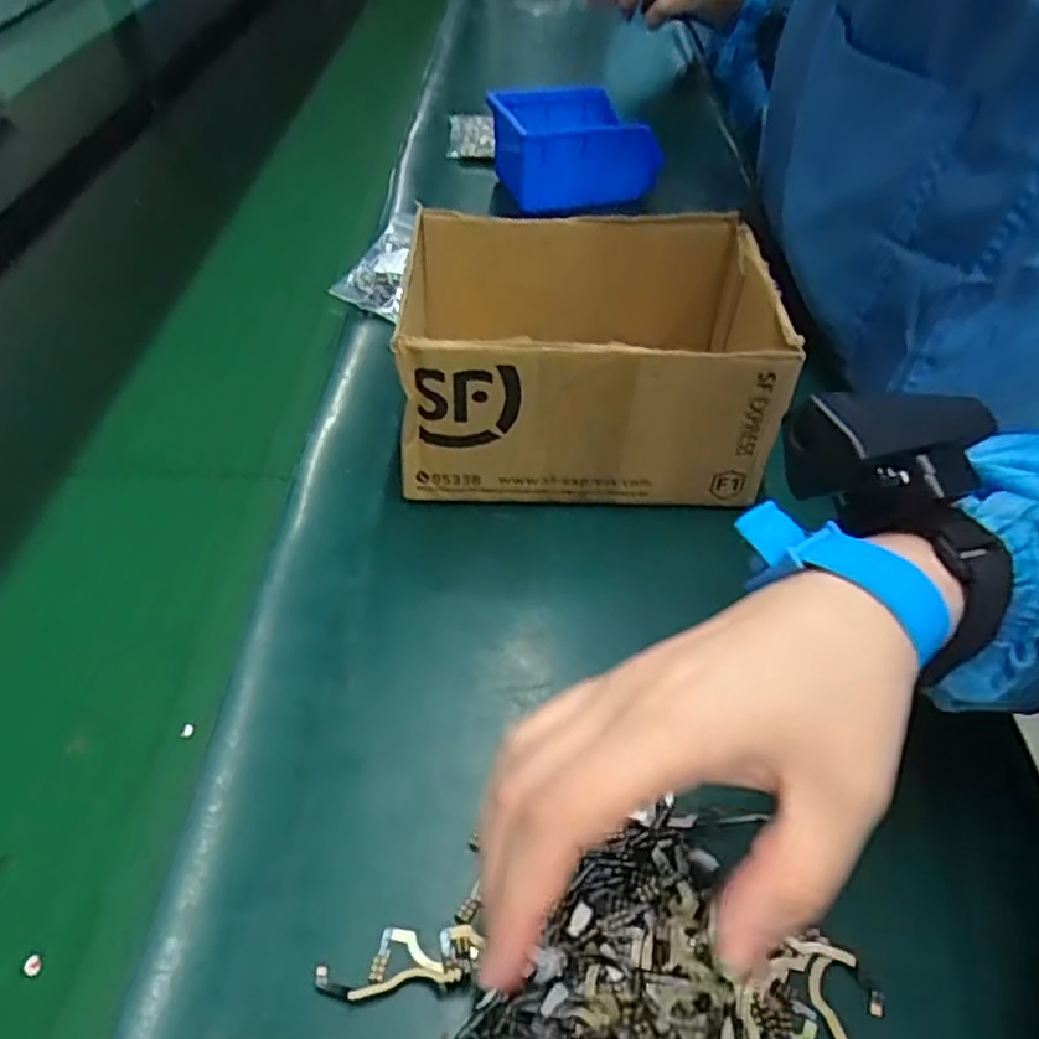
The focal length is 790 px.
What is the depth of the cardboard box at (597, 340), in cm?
46.2
